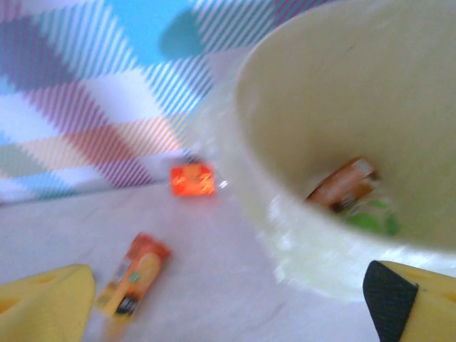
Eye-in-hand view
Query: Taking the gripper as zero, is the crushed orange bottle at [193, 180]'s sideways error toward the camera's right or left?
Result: left
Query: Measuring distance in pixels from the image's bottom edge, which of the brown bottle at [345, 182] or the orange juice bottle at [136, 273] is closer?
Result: the orange juice bottle
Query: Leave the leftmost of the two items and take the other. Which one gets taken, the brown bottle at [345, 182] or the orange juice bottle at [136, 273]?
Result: the brown bottle
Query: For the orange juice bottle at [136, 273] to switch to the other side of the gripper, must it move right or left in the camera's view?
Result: right
